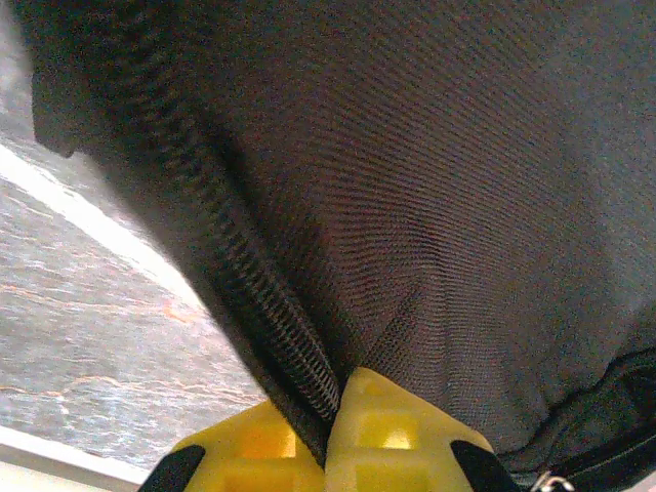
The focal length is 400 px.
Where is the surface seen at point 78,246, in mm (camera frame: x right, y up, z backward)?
(-89, 0, -145)

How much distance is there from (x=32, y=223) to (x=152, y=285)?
0.152 ft

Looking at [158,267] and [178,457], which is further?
[158,267]

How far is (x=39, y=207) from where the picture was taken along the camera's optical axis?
13.5 centimetres

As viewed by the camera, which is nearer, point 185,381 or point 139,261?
point 139,261

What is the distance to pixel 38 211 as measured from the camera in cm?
13.5

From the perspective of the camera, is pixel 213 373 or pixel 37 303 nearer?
pixel 37 303

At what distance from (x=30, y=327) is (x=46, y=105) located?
0.284 feet

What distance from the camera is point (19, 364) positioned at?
15.9 centimetres

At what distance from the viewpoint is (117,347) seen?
171mm

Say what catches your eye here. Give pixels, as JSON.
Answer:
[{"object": "zip teeth", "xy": [256, 297]}]

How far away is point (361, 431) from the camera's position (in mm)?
70

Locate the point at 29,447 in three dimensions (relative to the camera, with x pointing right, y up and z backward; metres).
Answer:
(-0.133, -0.090, -0.180)

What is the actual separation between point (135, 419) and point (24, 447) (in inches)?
1.82

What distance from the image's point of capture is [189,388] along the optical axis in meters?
0.195

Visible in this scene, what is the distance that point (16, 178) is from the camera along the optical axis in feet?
0.421

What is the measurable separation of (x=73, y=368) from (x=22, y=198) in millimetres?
77

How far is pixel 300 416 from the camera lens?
73 mm
